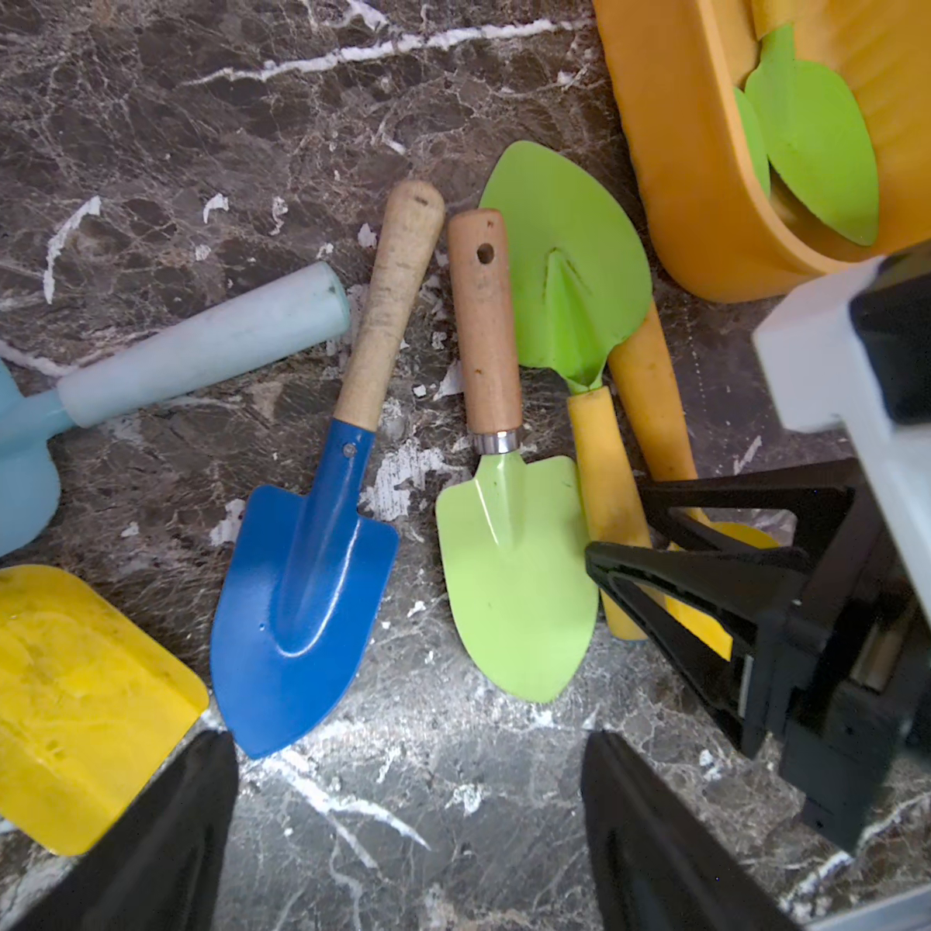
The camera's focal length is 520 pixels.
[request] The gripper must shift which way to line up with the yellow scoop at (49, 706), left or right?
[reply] left
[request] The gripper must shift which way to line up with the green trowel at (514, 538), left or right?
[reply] right
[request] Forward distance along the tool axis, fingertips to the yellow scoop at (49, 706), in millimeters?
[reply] about 66 mm
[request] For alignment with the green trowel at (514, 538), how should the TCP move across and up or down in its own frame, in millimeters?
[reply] right: 46 mm; down: 40 mm
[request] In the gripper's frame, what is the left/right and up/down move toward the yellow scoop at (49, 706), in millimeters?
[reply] left: 126 mm; down: 67 mm
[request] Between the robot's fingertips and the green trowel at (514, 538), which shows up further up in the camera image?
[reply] the green trowel at (514, 538)
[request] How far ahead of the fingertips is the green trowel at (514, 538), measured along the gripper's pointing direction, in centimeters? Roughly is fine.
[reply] about 12 cm
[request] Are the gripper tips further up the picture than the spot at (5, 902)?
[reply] yes
